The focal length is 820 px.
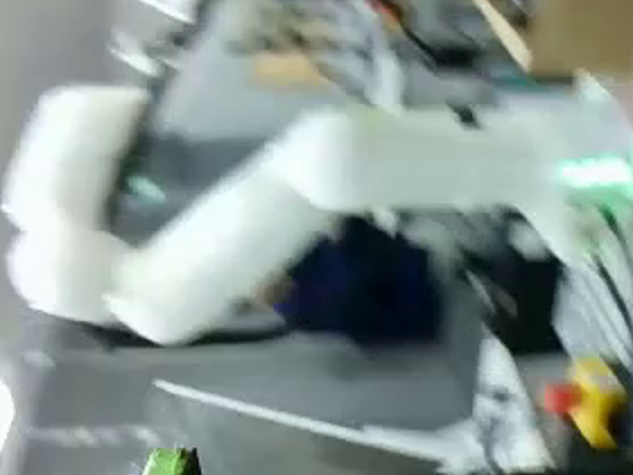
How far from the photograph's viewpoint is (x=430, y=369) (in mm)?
4192

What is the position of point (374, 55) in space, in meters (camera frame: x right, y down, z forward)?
(0.182, -0.590, 2.625)

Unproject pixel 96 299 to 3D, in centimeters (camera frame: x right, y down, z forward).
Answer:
(-25.0, 6.9, 91.0)

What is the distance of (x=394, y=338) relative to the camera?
126.68 inches

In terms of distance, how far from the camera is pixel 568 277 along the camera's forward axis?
1.106 m

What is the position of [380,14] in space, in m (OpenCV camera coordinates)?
(0.190, -0.678, 2.443)

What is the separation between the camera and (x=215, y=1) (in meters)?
0.954

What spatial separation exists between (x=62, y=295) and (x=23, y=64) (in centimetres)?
353.5

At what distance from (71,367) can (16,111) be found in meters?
1.333

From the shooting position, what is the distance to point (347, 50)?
2.907 metres

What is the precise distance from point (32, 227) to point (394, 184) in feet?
1.385

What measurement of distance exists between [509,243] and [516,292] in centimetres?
18.5

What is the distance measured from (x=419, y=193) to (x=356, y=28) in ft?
7.244

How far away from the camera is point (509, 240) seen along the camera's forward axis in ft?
7.847

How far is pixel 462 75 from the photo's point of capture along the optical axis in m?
2.362

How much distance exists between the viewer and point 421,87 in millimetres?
2527

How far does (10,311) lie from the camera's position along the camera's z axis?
3.799 m

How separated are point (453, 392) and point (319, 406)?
67.6 cm
